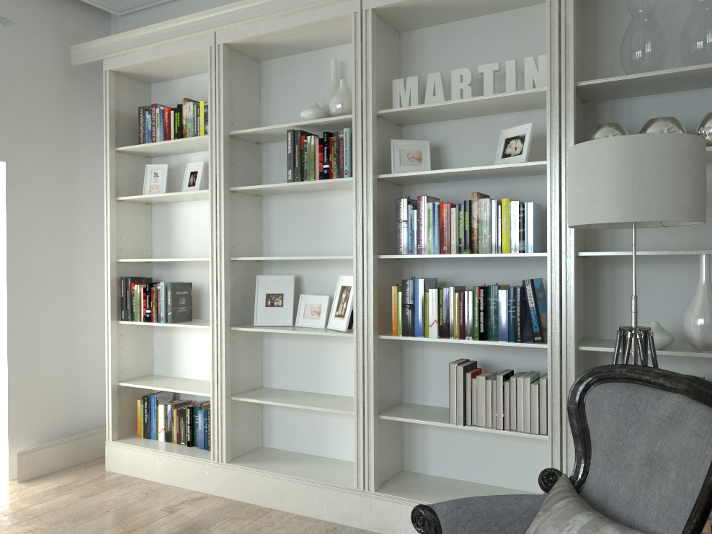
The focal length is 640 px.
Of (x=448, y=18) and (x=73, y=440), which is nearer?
(x=448, y=18)

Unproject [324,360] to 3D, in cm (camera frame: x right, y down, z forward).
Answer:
(-19, 56, 380)

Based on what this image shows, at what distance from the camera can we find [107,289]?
165 inches

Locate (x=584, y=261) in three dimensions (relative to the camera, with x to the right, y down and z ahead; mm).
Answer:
(1087, -24, 3054)

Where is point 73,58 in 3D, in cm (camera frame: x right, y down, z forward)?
(-190, -140, 429)

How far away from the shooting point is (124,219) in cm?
430

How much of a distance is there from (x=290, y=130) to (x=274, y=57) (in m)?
0.72

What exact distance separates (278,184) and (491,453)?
184 centimetres

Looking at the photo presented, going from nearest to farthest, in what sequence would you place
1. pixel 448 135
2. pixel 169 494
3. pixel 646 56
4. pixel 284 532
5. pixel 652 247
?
pixel 646 56 → pixel 652 247 → pixel 284 532 → pixel 448 135 → pixel 169 494

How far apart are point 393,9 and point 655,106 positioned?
52.8 inches

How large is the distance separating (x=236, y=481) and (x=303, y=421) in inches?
20.5

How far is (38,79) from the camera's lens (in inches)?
165

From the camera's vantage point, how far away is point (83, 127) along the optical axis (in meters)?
4.49

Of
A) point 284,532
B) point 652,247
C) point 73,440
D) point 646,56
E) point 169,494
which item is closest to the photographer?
point 646,56

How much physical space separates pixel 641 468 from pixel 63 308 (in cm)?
380

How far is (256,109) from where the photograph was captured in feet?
13.1

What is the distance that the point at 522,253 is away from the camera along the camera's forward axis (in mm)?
2892

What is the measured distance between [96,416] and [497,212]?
10.7 ft

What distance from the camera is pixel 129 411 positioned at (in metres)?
4.32

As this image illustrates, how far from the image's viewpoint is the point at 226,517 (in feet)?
11.2

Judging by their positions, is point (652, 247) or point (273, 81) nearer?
point (652, 247)

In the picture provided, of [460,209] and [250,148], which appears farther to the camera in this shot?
[250,148]

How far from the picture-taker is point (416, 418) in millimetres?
3185
